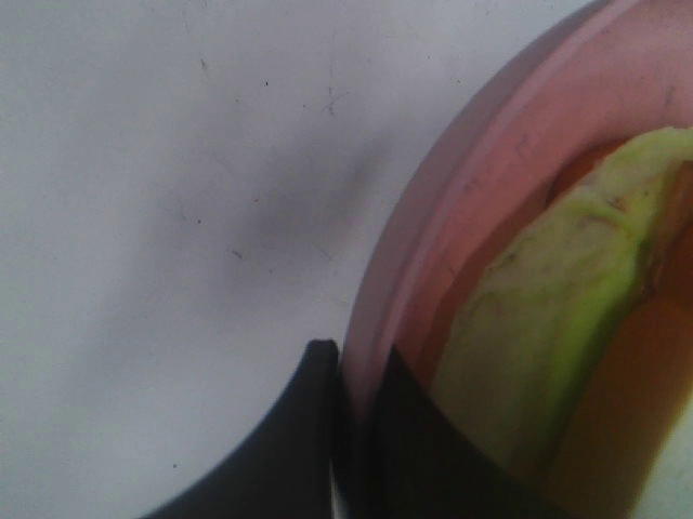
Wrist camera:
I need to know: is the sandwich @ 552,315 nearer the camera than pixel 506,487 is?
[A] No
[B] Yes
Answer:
[A]
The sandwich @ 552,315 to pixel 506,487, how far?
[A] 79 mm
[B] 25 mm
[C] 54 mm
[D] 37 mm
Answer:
[C]
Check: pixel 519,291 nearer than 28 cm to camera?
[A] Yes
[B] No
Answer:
[A]
